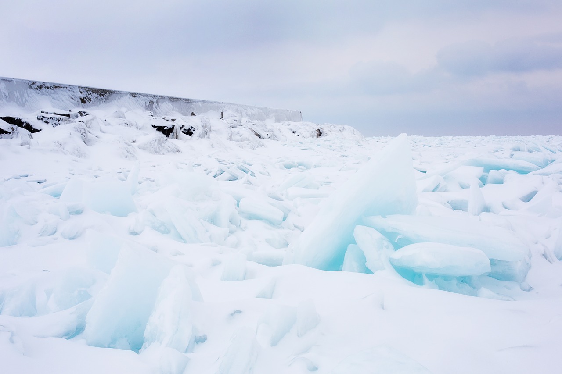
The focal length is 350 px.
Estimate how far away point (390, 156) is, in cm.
268.7
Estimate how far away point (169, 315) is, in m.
1.745
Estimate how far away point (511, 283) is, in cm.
250.7
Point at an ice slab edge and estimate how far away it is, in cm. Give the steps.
Position in the image: (359, 202)
Edge pixels: (295, 263), (410, 155)
Size in the image = sqrt((410 - 295)^2 + (263 - 155)^2) = 158 px
Physical size: about 123.2 cm
Distance = focal length * physical size / size in the image = 350 * 123.2 / 158 = 272.9 cm
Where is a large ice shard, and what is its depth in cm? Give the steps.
Position in the image: (460, 236)
Edge pixels: (365, 218), (527, 257)
Size in the image = sqrt((527 - 365)^2 + (257 - 218)^2) = 167 px
Physical size: about 121.1 cm
Distance = focal length * physical size / size in the image = 350 * 121.1 / 167 = 253.8 cm
